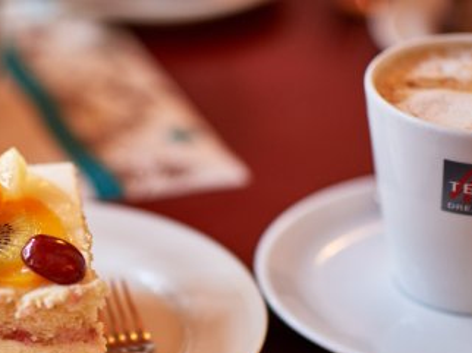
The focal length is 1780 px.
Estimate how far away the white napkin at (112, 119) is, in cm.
88.7
